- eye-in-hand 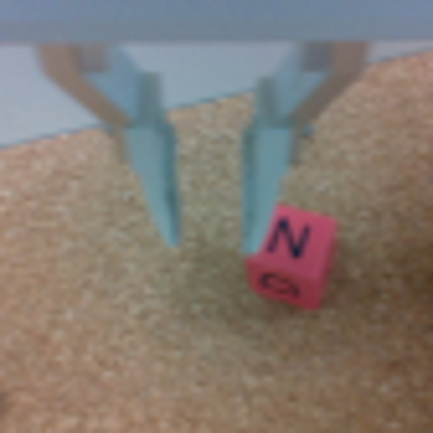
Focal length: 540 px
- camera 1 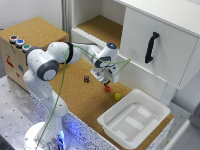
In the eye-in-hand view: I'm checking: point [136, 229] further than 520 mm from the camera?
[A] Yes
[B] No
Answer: [B] No
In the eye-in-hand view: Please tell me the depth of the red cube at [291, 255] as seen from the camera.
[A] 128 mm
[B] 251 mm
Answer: [B] 251 mm
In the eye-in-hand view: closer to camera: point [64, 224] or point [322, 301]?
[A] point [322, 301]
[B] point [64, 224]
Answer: [A] point [322, 301]
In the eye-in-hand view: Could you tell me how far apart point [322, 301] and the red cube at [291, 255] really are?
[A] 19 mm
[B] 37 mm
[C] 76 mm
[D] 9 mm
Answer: [B] 37 mm
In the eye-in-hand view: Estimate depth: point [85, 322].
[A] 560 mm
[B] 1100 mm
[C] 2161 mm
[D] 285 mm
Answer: [D] 285 mm
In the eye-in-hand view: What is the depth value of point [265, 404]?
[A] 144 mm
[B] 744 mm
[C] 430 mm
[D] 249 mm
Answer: [D] 249 mm
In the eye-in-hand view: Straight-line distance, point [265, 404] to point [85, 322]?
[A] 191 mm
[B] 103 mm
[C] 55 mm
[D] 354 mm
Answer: [B] 103 mm
